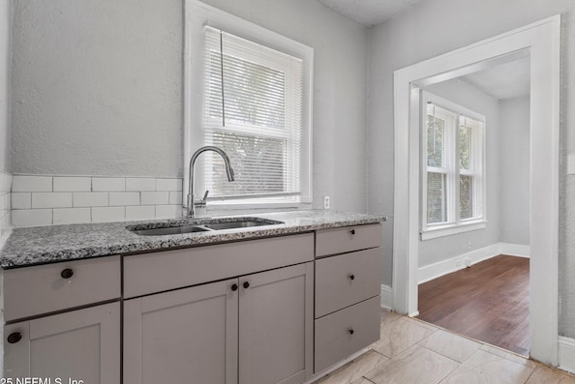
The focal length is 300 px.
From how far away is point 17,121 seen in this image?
1387mm

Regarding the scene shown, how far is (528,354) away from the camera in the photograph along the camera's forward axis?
2014 mm

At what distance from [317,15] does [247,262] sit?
88.7 inches

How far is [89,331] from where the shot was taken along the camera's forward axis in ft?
3.29

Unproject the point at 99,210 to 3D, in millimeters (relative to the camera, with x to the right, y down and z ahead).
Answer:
(-985, 97, 1571)

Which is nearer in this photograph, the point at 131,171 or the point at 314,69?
the point at 131,171

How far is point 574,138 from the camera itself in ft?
6.02

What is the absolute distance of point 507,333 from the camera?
2.34 meters

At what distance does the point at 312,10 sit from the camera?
256 centimetres

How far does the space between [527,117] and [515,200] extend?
4.54 ft

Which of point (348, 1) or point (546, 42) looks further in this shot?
point (348, 1)

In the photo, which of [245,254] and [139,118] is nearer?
[245,254]

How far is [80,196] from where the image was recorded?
1.52m

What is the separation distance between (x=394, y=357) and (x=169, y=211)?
1.73 metres

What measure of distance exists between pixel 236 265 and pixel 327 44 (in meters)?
2.19

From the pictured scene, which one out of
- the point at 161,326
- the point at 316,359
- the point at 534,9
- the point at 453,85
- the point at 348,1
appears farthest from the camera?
the point at 453,85

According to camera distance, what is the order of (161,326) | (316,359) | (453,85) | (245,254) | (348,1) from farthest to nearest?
1. (453,85)
2. (348,1)
3. (316,359)
4. (245,254)
5. (161,326)

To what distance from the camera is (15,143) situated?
4.54ft

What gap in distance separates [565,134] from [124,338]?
2578 millimetres

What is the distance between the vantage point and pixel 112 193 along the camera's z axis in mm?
1616

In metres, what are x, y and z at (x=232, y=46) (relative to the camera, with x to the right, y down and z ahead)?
(-0.37, -0.98, 2.05)

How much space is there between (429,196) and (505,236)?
247 cm

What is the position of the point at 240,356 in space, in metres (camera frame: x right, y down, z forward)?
(-0.21, 0.75, 1.36)
